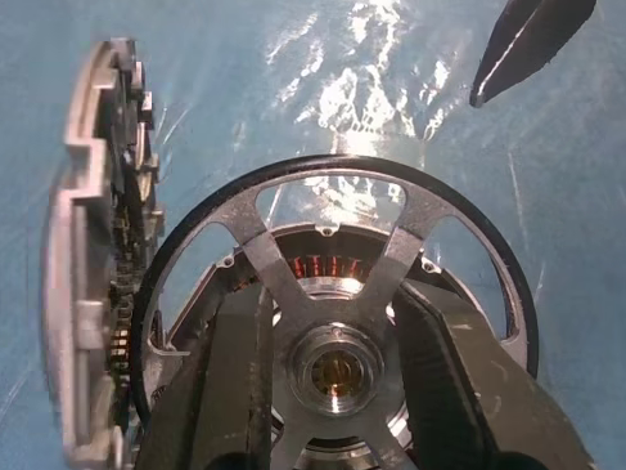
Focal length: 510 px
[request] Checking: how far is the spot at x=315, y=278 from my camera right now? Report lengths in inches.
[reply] Its depth is about 4.0 inches.
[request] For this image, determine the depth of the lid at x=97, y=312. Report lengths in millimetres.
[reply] The depth is 74 millimetres.
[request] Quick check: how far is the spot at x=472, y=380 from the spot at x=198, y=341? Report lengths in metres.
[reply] 0.039 metres or so.
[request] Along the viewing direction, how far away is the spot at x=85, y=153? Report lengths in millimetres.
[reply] I'd estimate 78 millimetres.
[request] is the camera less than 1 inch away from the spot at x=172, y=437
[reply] no
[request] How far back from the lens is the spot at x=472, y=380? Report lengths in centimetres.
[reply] 6.6 centimetres or so.
